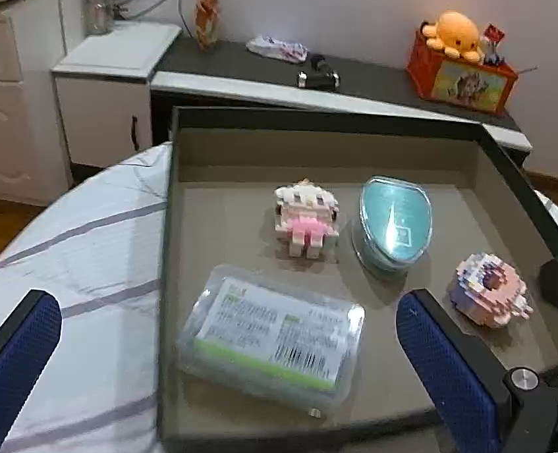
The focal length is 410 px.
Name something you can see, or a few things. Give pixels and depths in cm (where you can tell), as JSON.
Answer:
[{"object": "pink-and-purple brick donut", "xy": [490, 288], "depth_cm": 25.1}, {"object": "dark shallow box", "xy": [433, 415]}, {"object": "teal oval case", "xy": [394, 222], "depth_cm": 26.6}, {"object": "green label", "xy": [276, 340], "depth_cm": 19.9}, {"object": "low cabinet", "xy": [340, 85], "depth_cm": 113.6}]

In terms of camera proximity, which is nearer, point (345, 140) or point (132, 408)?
point (132, 408)

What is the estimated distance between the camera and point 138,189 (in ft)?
0.97

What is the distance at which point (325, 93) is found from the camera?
108.3cm

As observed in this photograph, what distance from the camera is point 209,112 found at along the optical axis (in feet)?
0.96

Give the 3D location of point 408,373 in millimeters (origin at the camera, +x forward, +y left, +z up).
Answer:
(228, -80, -90)

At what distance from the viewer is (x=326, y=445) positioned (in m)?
0.17

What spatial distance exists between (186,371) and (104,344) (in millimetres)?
57

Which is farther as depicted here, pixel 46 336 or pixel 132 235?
pixel 132 235

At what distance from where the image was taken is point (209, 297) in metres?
0.21

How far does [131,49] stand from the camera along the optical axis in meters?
1.07

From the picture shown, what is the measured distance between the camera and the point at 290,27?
1238 mm

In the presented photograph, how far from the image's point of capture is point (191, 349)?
18.8cm

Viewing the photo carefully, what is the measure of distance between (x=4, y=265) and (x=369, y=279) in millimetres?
250

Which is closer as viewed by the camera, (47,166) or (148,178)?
(148,178)

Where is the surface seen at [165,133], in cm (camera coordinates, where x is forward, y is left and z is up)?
(112.4, 32.7, 26.9)

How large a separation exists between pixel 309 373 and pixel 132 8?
1.37 meters

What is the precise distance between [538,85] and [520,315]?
1.53 meters
